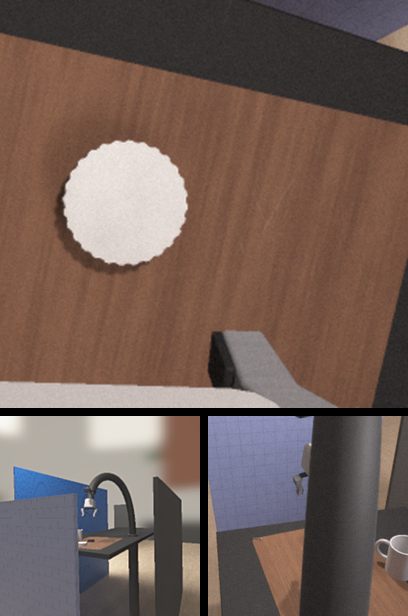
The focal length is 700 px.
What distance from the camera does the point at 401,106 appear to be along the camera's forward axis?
1.262ft

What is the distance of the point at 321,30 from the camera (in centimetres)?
37.5

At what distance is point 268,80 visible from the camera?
1.210 feet

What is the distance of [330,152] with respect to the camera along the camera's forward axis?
375 millimetres

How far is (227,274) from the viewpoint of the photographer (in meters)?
0.362

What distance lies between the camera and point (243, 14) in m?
0.366

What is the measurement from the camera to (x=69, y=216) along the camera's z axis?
0.323 m

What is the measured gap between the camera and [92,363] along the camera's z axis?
345 millimetres

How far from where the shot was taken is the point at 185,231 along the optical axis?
1.172 ft
